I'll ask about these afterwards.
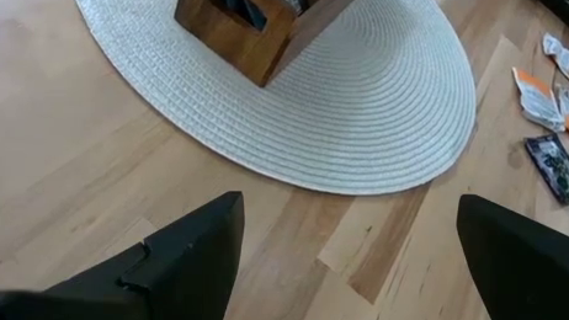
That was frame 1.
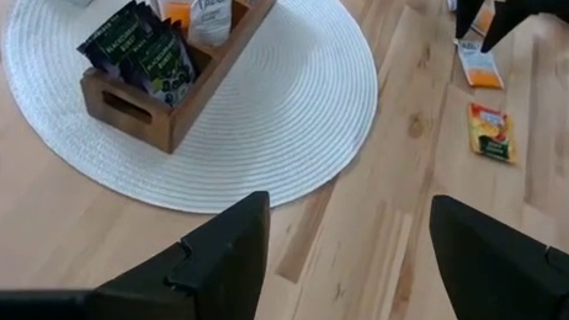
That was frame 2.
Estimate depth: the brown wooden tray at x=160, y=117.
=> 12.7 inches
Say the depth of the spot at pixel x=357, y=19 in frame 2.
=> 20.4 inches
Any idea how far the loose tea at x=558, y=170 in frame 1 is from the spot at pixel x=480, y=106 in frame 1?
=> 4.0 inches
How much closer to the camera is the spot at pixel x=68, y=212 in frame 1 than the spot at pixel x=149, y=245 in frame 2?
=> 5.0 inches
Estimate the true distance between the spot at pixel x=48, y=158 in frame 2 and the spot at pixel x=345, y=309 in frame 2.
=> 10.8 inches
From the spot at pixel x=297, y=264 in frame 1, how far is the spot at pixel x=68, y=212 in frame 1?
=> 4.7 inches
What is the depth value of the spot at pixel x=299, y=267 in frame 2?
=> 13.9 inches
